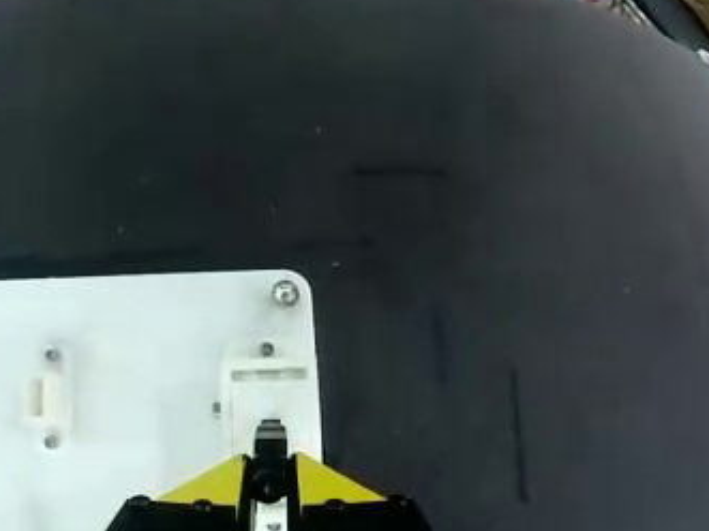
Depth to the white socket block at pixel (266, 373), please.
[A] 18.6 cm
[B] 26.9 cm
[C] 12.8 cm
C
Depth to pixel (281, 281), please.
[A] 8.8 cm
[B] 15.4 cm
B
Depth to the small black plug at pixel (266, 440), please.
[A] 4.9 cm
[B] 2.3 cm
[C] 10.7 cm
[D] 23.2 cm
C
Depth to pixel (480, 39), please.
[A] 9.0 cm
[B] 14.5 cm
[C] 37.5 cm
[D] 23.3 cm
D
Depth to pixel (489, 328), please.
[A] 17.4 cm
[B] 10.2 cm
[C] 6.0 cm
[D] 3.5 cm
A
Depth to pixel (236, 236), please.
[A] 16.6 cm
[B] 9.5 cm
A
